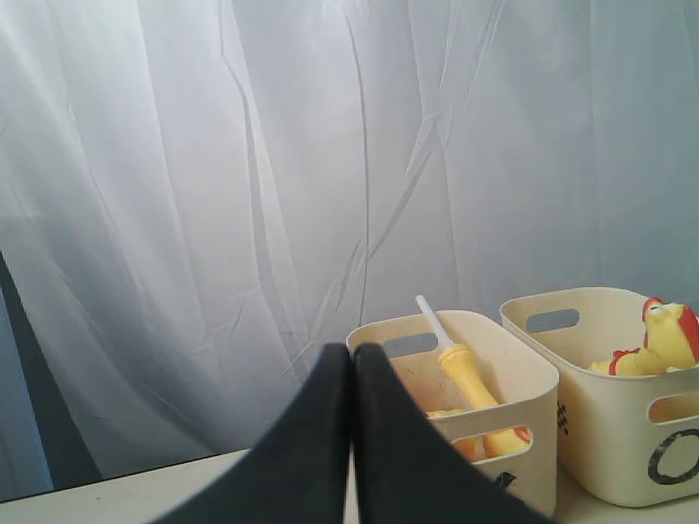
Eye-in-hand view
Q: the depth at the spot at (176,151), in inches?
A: 30.9
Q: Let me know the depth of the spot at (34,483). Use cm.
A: 103.6
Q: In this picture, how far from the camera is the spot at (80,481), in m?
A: 1.034
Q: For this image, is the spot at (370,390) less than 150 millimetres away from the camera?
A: Yes.
